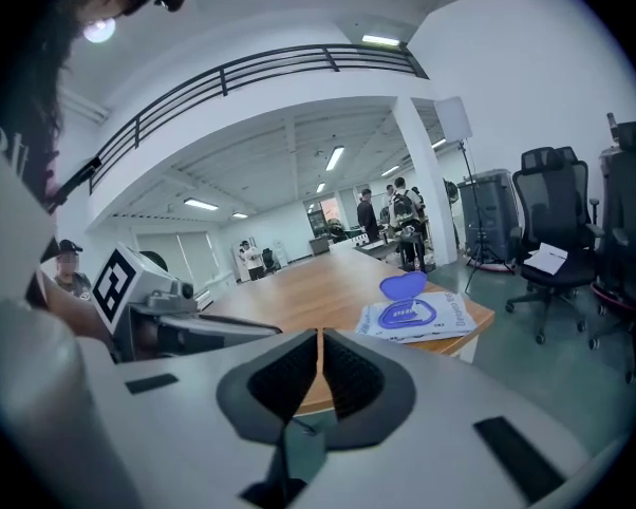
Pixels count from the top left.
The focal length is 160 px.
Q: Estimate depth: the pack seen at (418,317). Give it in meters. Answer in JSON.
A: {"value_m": 0.258}
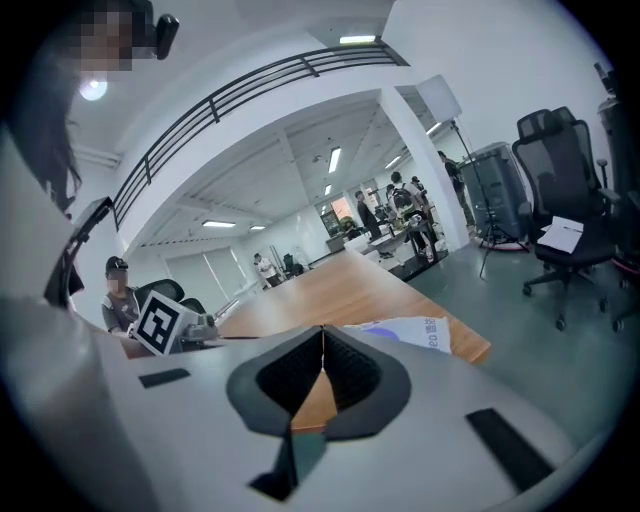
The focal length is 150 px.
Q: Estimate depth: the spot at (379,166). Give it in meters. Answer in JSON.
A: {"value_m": 4.485}
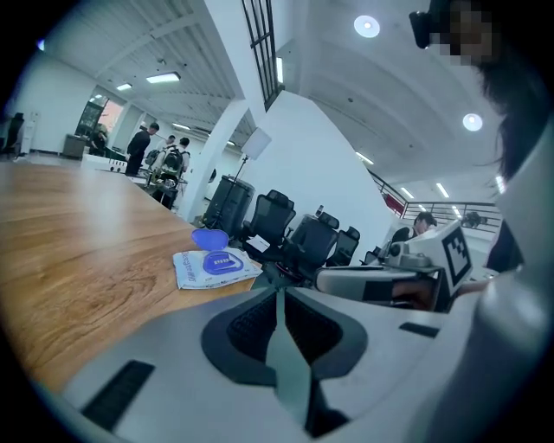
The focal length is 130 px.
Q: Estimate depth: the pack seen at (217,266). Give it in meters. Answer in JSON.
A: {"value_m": 0.286}
